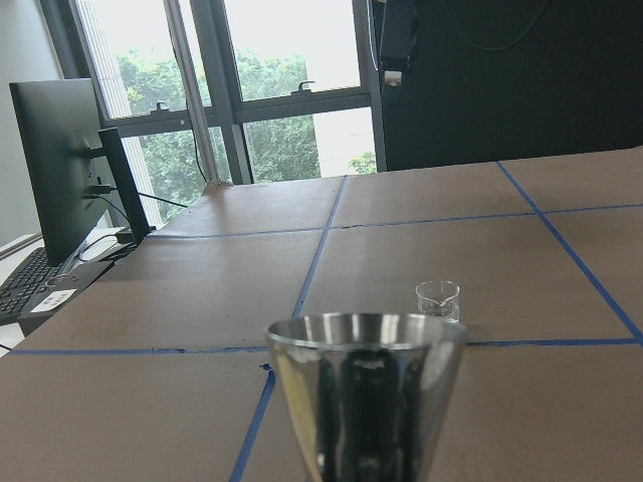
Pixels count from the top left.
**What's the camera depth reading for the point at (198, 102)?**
around 126.4 cm

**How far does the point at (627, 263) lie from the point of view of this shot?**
around 65.3 cm

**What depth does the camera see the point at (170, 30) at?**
around 119.2 cm

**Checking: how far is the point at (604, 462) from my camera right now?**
around 37.1 cm

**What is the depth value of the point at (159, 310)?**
around 71.0 cm

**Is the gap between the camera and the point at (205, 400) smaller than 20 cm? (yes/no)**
no

